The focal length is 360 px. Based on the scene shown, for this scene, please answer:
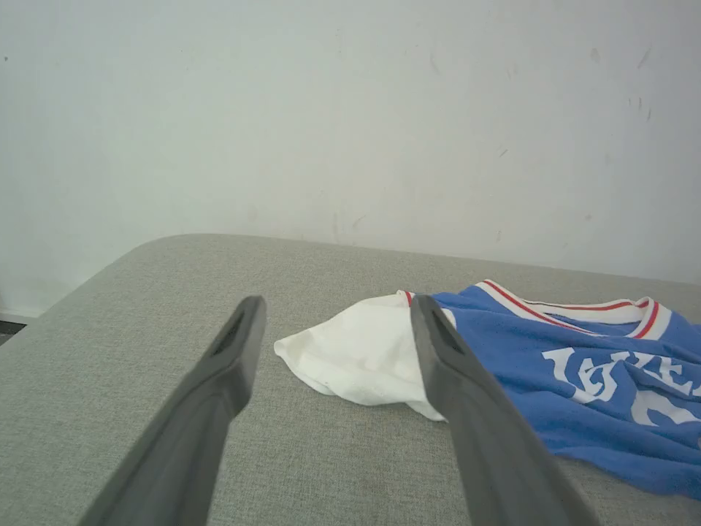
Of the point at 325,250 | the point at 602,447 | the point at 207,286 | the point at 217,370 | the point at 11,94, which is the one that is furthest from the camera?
the point at 11,94

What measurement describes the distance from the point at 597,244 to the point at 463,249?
212 millimetres

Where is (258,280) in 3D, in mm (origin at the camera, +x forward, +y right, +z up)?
(380, -97, -19)

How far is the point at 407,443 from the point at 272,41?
508 mm

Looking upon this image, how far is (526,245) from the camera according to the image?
1.918 feet

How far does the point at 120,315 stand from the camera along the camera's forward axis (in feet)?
1.075

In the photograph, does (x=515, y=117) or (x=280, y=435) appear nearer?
(x=280, y=435)

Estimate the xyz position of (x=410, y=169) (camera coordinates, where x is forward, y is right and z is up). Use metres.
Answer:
(0.546, 0.091, 0.142)

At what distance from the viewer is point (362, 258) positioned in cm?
45.0

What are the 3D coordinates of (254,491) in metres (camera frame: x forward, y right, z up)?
(0.196, -0.053, -0.125)

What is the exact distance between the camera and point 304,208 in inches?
23.60

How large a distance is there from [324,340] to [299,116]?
1.231 feet

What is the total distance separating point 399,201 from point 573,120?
26.5 centimetres

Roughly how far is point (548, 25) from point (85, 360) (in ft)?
2.004

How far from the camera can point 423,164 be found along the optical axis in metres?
0.539

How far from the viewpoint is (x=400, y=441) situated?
22.1cm

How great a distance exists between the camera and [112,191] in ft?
2.042

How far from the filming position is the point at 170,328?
0.309 meters

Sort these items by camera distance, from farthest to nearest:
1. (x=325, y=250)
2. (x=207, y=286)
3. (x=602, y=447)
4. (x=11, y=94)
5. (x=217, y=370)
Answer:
(x=11, y=94) > (x=325, y=250) > (x=207, y=286) > (x=602, y=447) > (x=217, y=370)

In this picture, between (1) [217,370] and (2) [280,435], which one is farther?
(2) [280,435]

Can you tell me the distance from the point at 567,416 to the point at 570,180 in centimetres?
42.4

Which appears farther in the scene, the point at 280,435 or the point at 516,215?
the point at 516,215

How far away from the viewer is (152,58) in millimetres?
506
